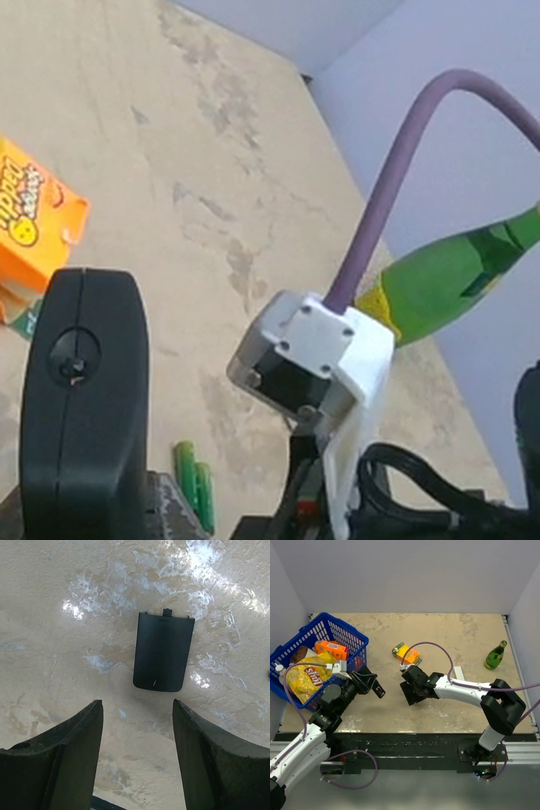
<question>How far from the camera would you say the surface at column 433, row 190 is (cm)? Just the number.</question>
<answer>90.1</answer>
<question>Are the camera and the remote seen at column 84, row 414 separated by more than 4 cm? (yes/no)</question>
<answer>yes</answer>
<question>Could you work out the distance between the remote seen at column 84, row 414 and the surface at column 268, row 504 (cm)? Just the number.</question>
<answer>42.8</answer>
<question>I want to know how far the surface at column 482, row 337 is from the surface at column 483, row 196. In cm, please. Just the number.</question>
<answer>14.5</answer>
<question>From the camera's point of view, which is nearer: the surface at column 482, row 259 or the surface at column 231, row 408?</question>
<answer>surface at column 231, row 408</answer>
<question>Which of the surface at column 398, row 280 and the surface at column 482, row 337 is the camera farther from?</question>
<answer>surface at column 482, row 337</answer>
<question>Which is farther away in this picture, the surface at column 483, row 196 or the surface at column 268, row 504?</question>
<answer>surface at column 483, row 196</answer>
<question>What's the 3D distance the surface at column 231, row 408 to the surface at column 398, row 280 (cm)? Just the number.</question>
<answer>23.1</answer>
